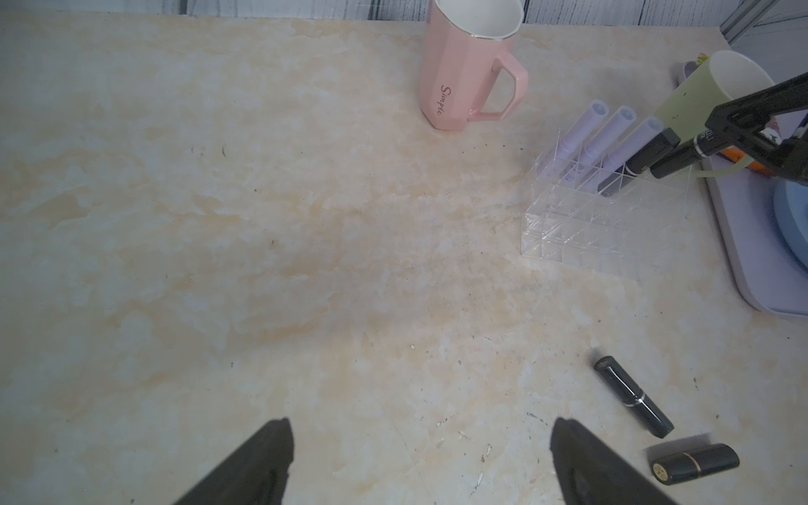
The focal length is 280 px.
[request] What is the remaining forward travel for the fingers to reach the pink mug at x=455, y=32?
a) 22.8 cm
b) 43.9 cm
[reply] a)
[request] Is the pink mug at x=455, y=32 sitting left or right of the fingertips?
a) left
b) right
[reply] b)
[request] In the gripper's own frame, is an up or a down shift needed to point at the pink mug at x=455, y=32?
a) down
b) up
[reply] b)
